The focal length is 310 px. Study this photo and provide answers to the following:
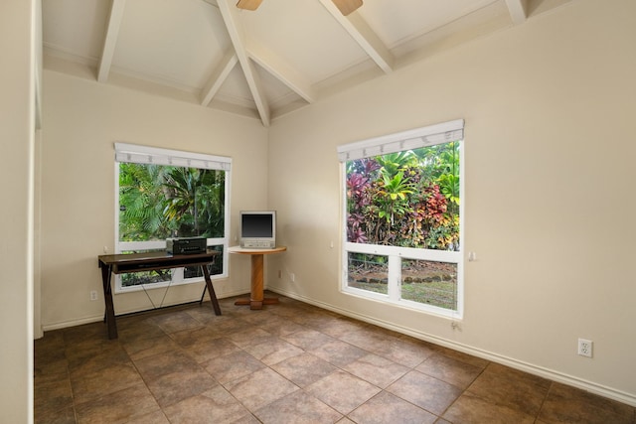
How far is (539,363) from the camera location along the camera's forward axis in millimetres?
2408

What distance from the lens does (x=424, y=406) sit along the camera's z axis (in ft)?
6.68

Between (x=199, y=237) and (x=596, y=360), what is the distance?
157 inches

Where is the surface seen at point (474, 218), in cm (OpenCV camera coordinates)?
(139, 6, 278)

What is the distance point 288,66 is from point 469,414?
150 inches

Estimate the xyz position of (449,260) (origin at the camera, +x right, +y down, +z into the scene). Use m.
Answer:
(1.25, 0.46, 2.99)

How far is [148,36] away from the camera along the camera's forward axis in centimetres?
331

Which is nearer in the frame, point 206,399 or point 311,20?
point 206,399

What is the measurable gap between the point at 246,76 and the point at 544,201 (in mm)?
3345

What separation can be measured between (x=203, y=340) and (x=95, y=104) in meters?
2.86

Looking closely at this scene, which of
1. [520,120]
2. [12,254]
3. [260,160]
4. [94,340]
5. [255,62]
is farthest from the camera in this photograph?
[260,160]

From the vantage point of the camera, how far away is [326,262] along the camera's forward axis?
410 centimetres

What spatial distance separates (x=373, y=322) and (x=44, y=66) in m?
4.41

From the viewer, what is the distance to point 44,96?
323 cm

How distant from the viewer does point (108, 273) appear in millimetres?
3275

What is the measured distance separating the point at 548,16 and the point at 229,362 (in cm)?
372

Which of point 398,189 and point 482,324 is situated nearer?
point 482,324

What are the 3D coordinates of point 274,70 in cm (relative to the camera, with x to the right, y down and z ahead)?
(-51, -165, 368)

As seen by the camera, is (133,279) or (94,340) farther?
(133,279)

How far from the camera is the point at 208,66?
388cm

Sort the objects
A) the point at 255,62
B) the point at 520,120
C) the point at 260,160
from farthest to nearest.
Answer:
the point at 260,160 → the point at 255,62 → the point at 520,120

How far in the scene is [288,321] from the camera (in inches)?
143

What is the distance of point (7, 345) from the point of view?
50.1 inches
